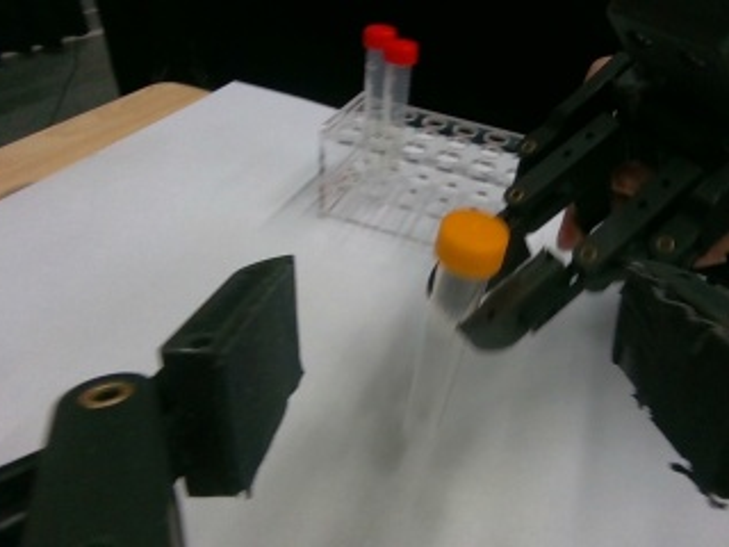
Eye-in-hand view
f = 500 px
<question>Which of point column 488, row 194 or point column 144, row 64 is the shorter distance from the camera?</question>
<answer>Point column 488, row 194</answer>
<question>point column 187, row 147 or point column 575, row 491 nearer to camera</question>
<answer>Point column 575, row 491</answer>
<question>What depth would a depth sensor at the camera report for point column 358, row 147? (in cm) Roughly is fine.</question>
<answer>34 cm</answer>
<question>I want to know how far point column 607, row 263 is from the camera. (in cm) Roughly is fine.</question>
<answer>15 cm</answer>
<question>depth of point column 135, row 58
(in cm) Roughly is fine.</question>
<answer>136 cm</answer>
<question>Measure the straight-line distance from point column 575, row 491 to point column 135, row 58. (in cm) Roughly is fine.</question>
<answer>148 cm</answer>
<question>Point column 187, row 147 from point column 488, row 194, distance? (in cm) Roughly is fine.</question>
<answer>27 cm</answer>
